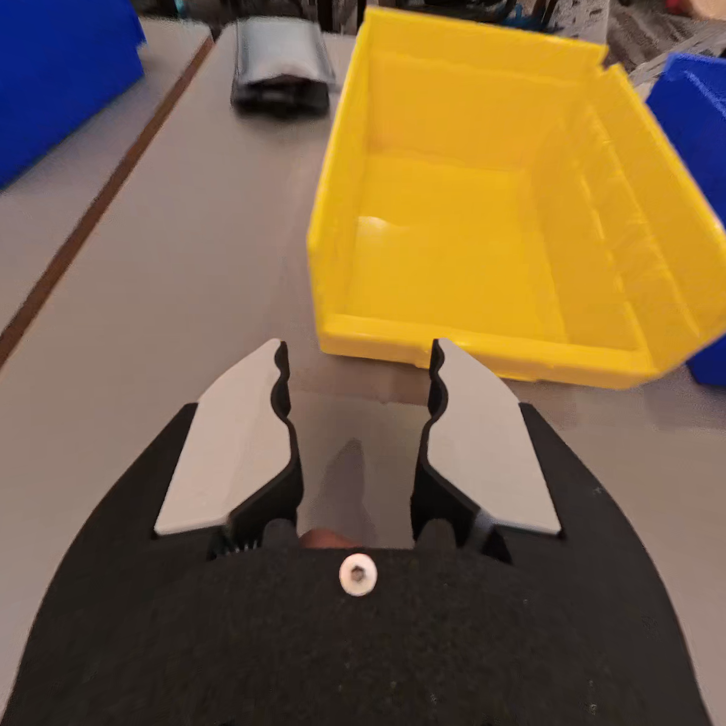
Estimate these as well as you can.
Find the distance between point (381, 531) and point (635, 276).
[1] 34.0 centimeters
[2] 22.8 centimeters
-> 2
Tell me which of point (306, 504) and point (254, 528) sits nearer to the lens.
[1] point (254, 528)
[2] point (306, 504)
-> 1
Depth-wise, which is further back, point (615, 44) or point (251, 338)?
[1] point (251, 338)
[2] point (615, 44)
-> 2
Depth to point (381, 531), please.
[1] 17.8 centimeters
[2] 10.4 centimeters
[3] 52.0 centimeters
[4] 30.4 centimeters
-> 1
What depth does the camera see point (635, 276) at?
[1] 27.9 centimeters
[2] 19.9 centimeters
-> 2
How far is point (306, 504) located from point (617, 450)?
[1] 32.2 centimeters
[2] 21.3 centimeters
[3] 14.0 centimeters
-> 2
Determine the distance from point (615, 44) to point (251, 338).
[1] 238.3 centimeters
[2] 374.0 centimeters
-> 2
